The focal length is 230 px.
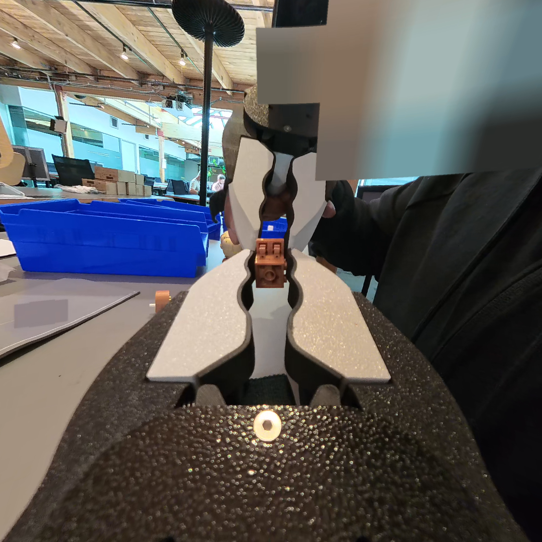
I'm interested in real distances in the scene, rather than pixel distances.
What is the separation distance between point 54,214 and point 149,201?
61.6 cm

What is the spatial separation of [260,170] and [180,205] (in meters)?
0.870

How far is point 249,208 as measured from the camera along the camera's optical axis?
15.4 centimetres

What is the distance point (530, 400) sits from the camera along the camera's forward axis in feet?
0.426

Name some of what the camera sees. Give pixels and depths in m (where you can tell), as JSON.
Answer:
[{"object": "small brown brick assembly", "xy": [270, 265], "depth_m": 0.123}, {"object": "grey mat", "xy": [58, 310]}, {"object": "grey counter", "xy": [58, 381], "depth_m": 0.190}]

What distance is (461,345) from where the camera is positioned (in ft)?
0.586

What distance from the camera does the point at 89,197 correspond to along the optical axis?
2002mm

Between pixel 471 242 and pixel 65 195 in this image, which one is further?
pixel 65 195

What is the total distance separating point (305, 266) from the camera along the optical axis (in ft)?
0.360

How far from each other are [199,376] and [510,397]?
188 millimetres

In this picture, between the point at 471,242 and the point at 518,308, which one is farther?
the point at 471,242

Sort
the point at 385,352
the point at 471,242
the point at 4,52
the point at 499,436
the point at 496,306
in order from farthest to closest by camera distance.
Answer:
the point at 4,52 > the point at 471,242 > the point at 496,306 > the point at 499,436 > the point at 385,352

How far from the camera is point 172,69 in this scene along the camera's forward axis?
4.997 m

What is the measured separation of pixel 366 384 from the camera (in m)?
0.061

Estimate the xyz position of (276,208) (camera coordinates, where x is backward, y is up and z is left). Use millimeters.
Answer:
(-224, 62, -5)

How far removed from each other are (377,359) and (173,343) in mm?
62

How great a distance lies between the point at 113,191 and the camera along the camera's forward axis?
8.309ft

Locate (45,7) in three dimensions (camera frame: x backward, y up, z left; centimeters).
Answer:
(-357.3, 413.7, 354.2)
